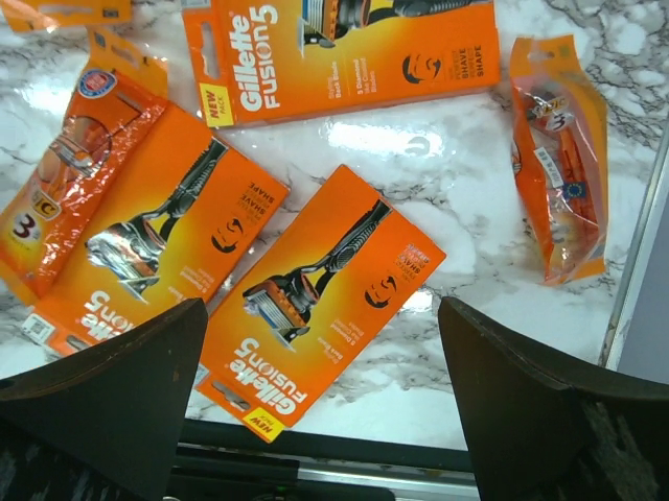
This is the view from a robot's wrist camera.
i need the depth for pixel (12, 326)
I'd estimate 0.316 meters.
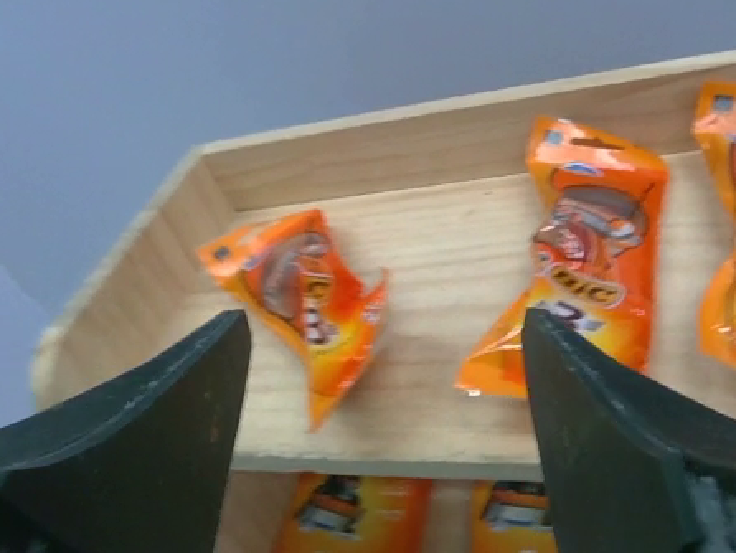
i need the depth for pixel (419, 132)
I'd estimate 0.376 meters.
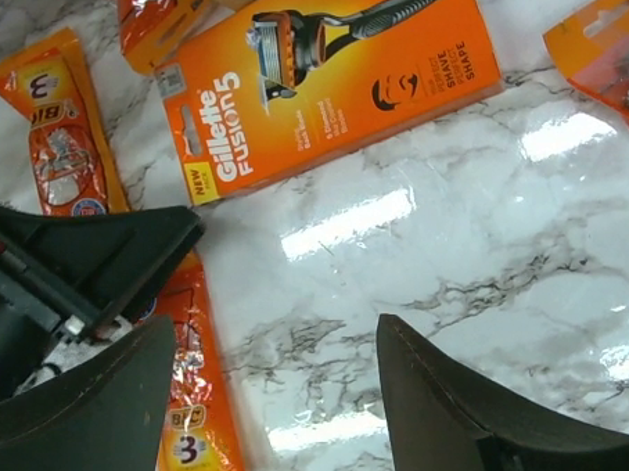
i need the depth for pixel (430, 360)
I'd estimate 0.106 meters.
